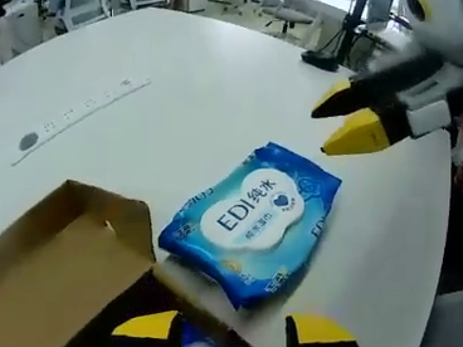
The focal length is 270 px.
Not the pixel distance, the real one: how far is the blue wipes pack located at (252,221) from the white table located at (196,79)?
34.4 cm
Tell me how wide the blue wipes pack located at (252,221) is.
11.7 cm
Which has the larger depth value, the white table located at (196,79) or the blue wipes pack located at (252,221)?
the white table
